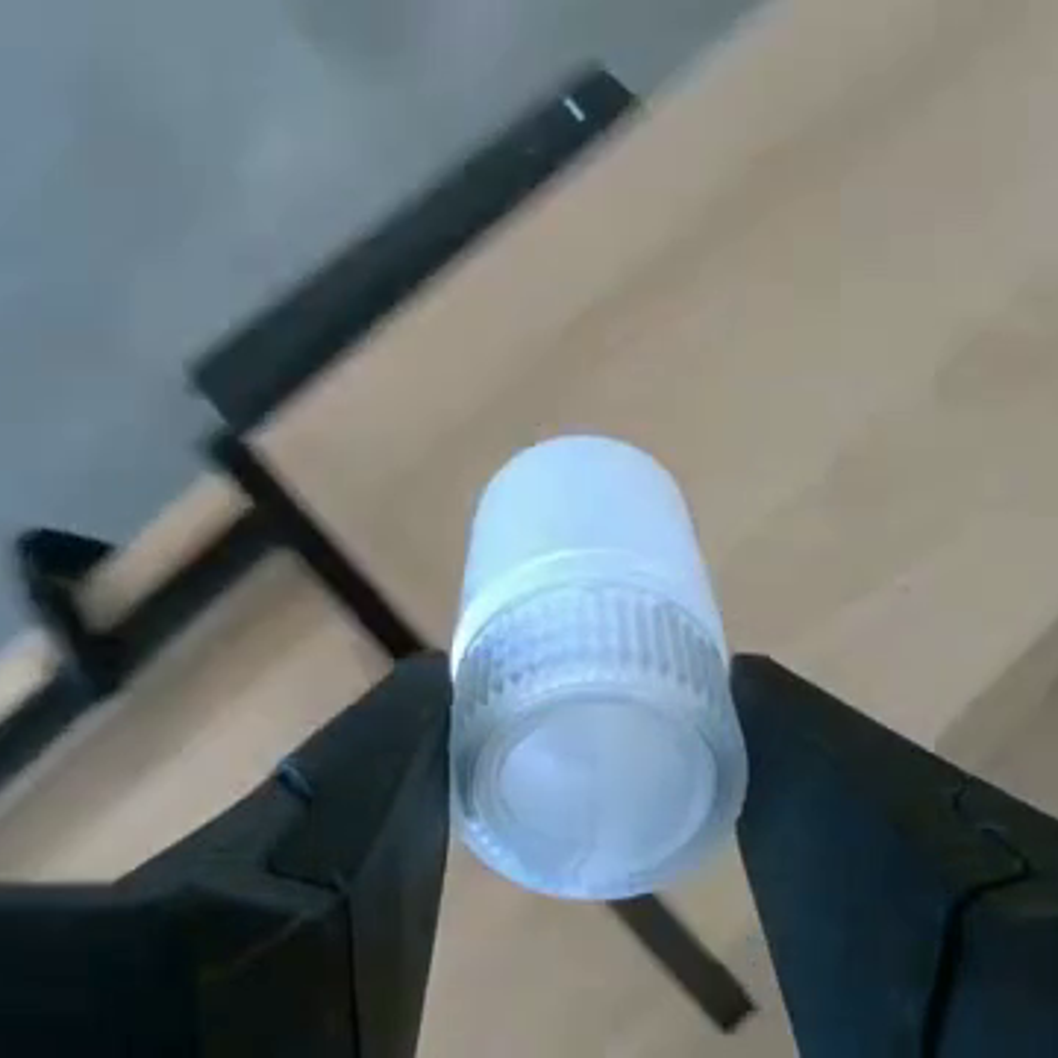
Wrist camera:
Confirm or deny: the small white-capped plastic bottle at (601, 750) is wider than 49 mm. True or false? False.
